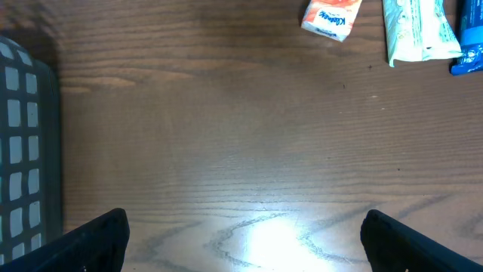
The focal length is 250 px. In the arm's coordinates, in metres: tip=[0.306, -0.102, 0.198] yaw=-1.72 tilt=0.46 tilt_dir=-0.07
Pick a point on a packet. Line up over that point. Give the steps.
Packet: at (421, 38)
Where the gripper would land: (249, 164)
Error right in the picture ≈ 0.190 m
Error up in the picture ≈ 0.146 m
Picture right, in the arm's axes = (cos(yaw), sin(yaw)) = (cos(-1.72), sin(-1.72)) = (-0.149, -0.989)
Picture up, in the arm's axes = (-sin(yaw), cos(yaw)) = (0.989, -0.149)
Move = error right × picture right + error up × picture up = 0.190 × (-0.149, -0.989) + 0.146 × (0.989, -0.149) = (0.116, -0.210) m
Goal = tip + move = (0.306, -0.102) + (0.116, -0.210) = (0.422, -0.312) m
Length of the move = √(0.116² + (-0.210)²) = 0.240 m
Already lined up (within 0.02 m)? 0.240 ≥ 0.02, so no
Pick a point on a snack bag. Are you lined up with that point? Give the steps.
Snack bag: at (330, 14)
Where the gripper would land: (249, 164)
Error right in the picture ≈ 0.088 m
Error up in the picture ≈ 0.169 m
Picture right, in the arm's axes = (cos(yaw), sin(yaw)) = (cos(-1.72), sin(-1.72)) = (-0.149, -0.989)
Picture up, in the arm's axes = (-sin(yaw), cos(yaw)) = (0.989, -0.149)
Move = error right × picture right + error up × picture up = 0.088 × (-0.149, -0.989) + 0.169 × (0.989, -0.149) = (0.154, -0.112) m
Goal = tip + move = (0.306, -0.102) + (0.154, -0.112) = (0.460, -0.214) m
Length of the move = √(0.154² + (-0.112)²) = 0.190 m
Lined up (within 0.02 m)? 0.190 ≥ 0.02, so no
